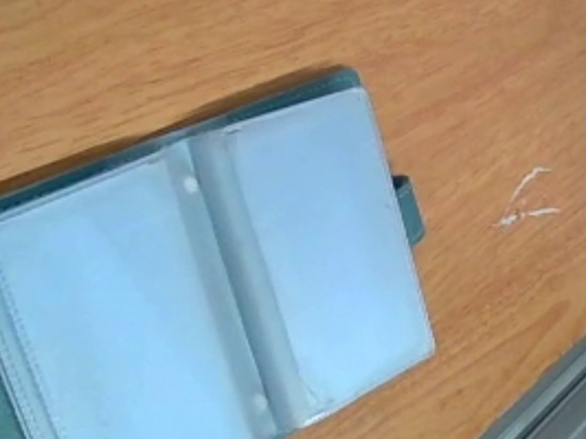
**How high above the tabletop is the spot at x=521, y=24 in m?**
0.000 metres

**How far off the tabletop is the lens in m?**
0.218 metres

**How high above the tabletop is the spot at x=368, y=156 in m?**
0.016 metres

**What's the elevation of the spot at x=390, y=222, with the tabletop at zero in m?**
0.018 metres

